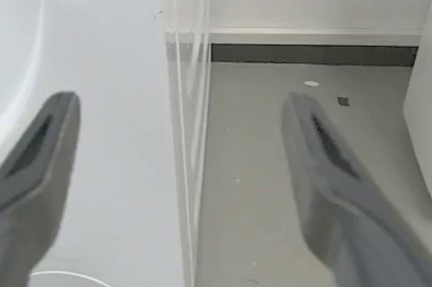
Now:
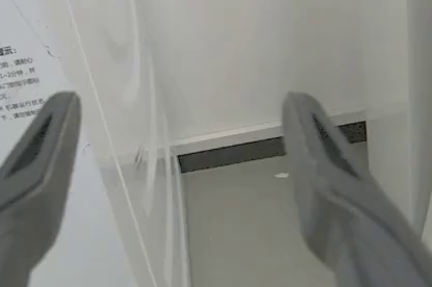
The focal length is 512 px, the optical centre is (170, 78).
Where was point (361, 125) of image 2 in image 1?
[411, 50]
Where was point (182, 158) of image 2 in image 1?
[216, 47]
